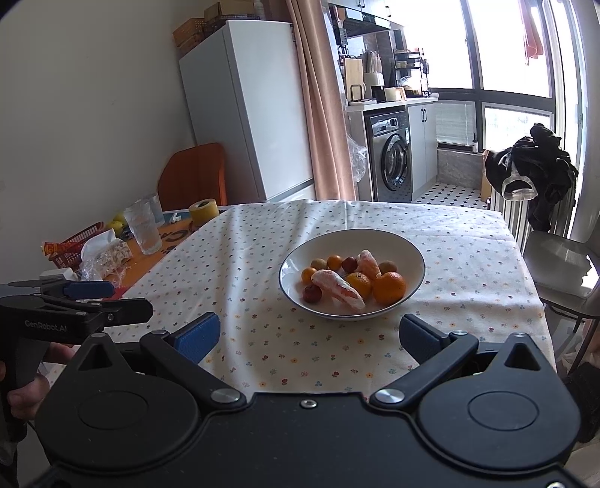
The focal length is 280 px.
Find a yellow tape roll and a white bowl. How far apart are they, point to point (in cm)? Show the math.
Yellow tape roll: at (203, 210), depth: about 72.2 cm
White bowl: at (347, 243), depth: about 47.1 cm
Gap across the image: about 36.4 cm
Depth gap = 72.2 - 47.1 = 25.1 cm
Straight-line distance = sqrt(gap across the image^2 + depth gap^2) = sqrt(36.4^2 + 25.1^2) = 44.2 cm
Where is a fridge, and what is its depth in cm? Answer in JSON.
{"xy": [242, 87], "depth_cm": 102.2}
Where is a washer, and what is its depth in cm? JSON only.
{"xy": [388, 134], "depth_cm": 184.2}
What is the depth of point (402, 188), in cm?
215.7
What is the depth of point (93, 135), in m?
1.010
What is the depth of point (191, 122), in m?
1.402
